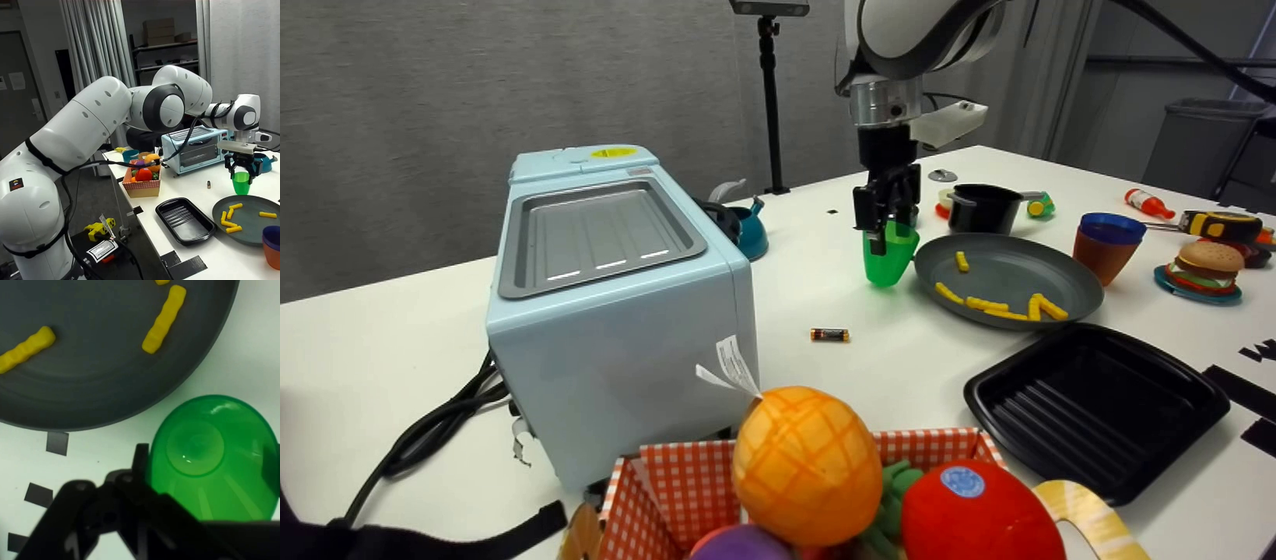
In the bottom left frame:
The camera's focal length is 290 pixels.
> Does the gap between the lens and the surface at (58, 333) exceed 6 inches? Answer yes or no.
yes
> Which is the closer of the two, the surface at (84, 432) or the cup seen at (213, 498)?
cup seen at (213, 498)
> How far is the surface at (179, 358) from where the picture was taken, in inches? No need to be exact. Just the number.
8
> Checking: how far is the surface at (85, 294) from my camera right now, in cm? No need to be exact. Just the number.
21
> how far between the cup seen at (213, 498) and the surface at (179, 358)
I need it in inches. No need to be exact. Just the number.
4
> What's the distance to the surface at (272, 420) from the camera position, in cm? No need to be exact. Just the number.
23
